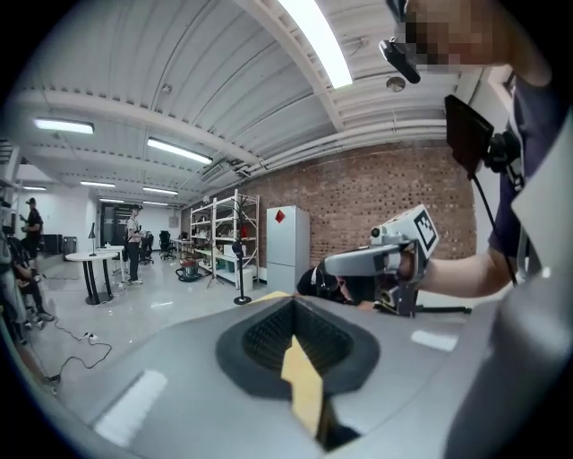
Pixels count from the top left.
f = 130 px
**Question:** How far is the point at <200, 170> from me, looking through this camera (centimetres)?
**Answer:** 319.6 centimetres

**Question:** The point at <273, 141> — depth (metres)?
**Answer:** 2.323 metres

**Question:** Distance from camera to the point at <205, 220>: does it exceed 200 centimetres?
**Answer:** yep

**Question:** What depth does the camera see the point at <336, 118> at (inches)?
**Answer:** 58.3 inches

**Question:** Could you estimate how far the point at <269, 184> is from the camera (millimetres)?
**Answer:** 2902 millimetres

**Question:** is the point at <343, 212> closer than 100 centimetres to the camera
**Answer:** nope

